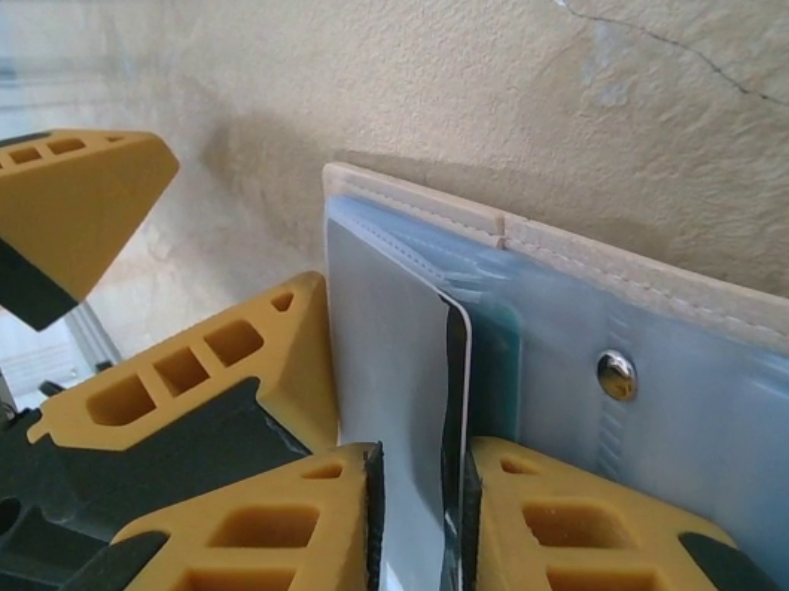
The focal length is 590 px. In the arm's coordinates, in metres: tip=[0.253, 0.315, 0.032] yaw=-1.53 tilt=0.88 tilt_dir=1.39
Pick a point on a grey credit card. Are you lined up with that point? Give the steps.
Grey credit card: at (395, 349)
Going straight down, the gripper lands at: (455, 448)
Offset right in the picture: about -0.020 m
Offset up in the picture: about 0.010 m
Picture right, in the arm's axes = (cos(yaw), sin(yaw)) = (cos(-1.53), sin(-1.53)) = (0.041, -0.999)
Picture up, in the arm's axes = (-sin(yaw), cos(yaw)) = (0.999, 0.041)
Move = offset right * picture right + offset up * picture up = -0.020 * (0.041, -0.999) + 0.010 * (0.999, 0.041) = (0.009, 0.020) m
New position = tip + move = (0.253, 0.315) + (0.009, 0.020) = (0.262, 0.335) m
Length of the move = sqrt(0.009^2 + 0.020^2) = 0.022 m
Lined up (within 0.02 m)? 0.022 >= 0.02, so no
